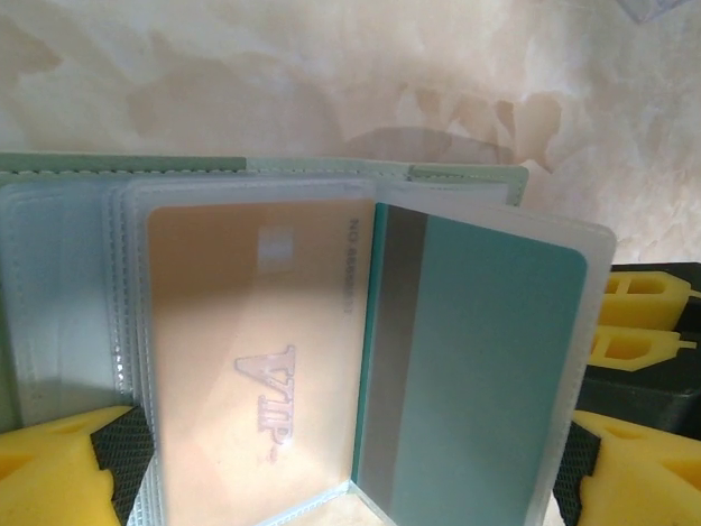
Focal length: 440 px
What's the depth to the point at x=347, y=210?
About 10.5 cm.
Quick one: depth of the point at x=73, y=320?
About 8.1 cm.
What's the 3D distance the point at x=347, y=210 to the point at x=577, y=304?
About 5.3 cm.
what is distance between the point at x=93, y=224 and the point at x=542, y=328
About 8.3 cm.
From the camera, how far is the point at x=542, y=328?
About 8.0 cm.
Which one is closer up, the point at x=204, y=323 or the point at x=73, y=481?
The point at x=73, y=481.
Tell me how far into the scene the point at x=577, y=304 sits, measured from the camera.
About 7.4 cm.
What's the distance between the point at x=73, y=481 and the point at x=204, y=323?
About 3.5 cm.
